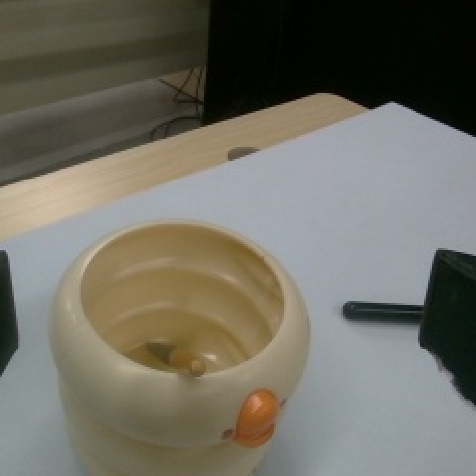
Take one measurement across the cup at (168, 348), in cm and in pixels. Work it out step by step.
Real span ≈ 9.3 cm
Edge pixels: (52, 348), (308, 348)
Span in pixels = 308 - 52 = 256 px
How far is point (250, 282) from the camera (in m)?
0.197
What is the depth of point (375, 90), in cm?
113.5
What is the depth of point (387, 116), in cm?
54.2
